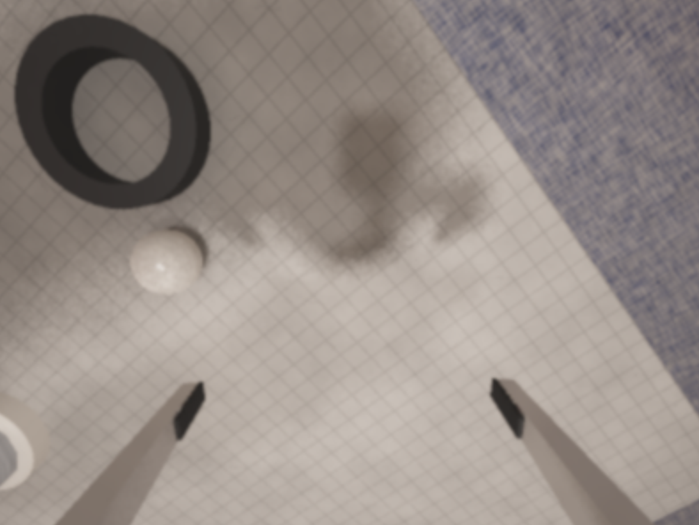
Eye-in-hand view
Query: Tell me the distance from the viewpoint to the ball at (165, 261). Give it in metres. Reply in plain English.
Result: The distance between the lens and the ball at (165, 261) is 0.202 metres.
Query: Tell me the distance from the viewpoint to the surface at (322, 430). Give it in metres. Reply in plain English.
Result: The distance between the lens and the surface at (322, 430) is 0.289 metres.
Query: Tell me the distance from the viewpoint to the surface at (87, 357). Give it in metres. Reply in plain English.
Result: The distance between the lens and the surface at (87, 357) is 0.265 metres.
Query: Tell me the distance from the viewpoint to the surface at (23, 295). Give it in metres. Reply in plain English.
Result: The distance between the lens and the surface at (23, 295) is 0.248 metres.
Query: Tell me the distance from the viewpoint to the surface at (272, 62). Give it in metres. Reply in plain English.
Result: The distance between the lens and the surface at (272, 62) is 0.207 metres.
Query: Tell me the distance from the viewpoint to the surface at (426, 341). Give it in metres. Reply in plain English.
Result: The distance between the lens and the surface at (426, 341) is 0.266 metres.
